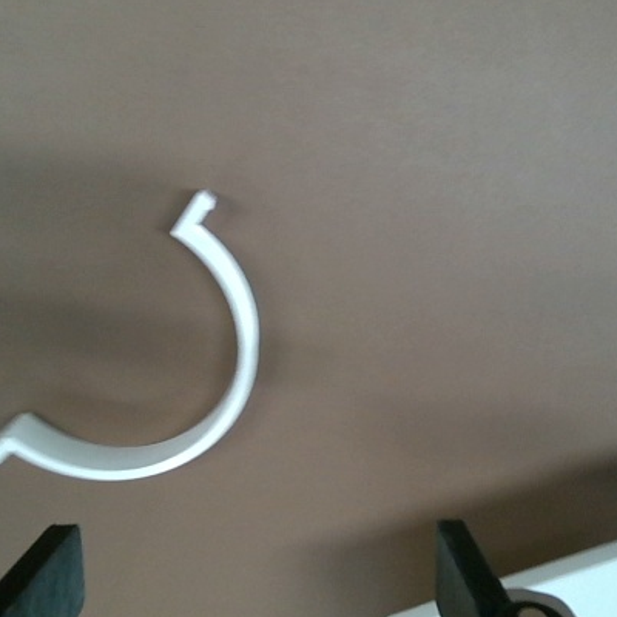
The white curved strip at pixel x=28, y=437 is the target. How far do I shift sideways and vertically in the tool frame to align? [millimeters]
145 left and 26 down
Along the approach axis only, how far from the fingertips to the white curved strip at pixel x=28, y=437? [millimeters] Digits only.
173
